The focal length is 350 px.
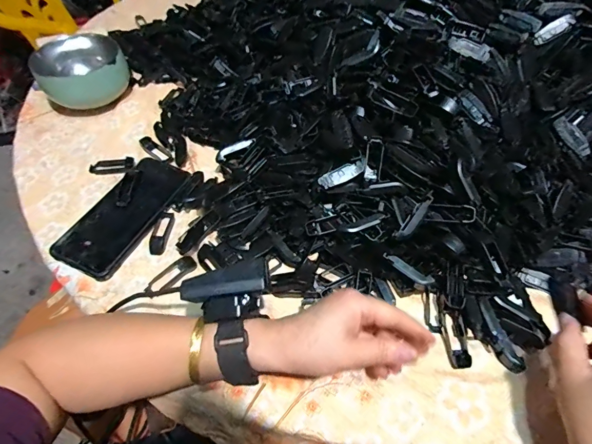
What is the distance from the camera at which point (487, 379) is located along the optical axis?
0.318m

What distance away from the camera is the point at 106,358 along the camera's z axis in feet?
0.935

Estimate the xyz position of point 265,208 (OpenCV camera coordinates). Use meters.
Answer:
(-0.034, -0.015, 0.393)

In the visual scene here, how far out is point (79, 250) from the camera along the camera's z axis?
14.91 inches

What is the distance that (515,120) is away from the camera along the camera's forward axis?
0.394 m

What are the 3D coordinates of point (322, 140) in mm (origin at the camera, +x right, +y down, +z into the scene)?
(31, -95, 409)

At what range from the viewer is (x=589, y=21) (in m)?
0.424

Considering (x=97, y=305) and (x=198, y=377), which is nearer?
(x=198, y=377)

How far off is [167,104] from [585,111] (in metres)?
0.537

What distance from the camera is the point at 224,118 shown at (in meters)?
0.488

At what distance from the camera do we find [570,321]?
28.8 centimetres

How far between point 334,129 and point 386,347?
0.243 meters

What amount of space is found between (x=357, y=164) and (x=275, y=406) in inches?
9.82

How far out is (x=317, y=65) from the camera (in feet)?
1.544

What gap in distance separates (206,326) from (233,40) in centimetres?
47.0

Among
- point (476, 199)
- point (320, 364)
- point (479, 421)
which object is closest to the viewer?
point (320, 364)

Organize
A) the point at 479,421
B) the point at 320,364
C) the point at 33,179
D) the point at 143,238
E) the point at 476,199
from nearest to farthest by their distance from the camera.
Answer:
the point at 320,364
the point at 479,421
the point at 476,199
the point at 143,238
the point at 33,179

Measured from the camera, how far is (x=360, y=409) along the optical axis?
0.306 metres

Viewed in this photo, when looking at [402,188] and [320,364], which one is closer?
[320,364]

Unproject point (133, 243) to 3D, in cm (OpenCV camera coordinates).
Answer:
(-18.1, 2.4, 39.3)

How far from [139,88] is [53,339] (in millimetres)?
430

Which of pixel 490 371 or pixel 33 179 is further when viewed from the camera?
pixel 33 179

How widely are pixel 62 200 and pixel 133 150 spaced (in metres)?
0.105
